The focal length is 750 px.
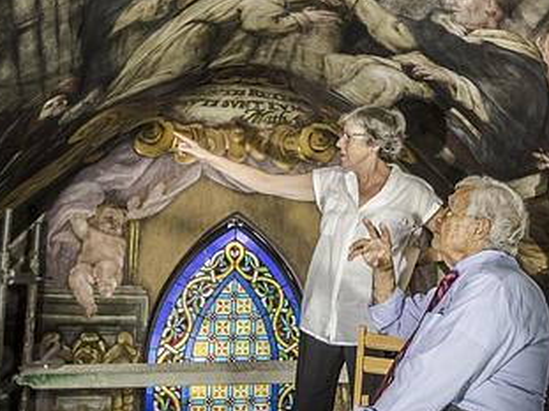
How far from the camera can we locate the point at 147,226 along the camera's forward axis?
6594mm

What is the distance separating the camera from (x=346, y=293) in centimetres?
405

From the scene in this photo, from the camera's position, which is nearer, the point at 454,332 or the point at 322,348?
the point at 454,332

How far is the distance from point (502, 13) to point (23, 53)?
228cm

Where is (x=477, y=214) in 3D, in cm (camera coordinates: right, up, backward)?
(73, -3, -265)

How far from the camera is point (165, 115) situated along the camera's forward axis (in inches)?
252

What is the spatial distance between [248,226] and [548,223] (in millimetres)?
2879

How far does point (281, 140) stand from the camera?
21.9ft

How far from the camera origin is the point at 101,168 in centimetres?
654

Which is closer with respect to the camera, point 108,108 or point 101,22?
point 101,22

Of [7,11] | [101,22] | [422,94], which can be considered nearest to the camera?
[7,11]

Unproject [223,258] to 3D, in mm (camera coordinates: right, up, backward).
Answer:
(-442, -463, -6712)

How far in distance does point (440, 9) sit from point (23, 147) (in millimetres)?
2563

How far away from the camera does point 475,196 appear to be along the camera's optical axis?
8.85ft

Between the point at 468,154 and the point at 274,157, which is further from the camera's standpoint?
the point at 274,157

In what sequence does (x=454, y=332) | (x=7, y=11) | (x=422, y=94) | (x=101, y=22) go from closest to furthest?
(x=454, y=332)
(x=7, y=11)
(x=101, y=22)
(x=422, y=94)

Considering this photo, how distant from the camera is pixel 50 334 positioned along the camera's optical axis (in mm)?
6296

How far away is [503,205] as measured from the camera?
8.67ft

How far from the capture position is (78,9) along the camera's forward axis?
11.3 ft

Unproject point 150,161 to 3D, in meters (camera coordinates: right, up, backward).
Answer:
(-1.06, 0.39, -6.62)

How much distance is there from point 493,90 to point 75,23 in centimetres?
230

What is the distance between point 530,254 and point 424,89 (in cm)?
135

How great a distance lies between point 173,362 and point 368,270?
9.53 ft
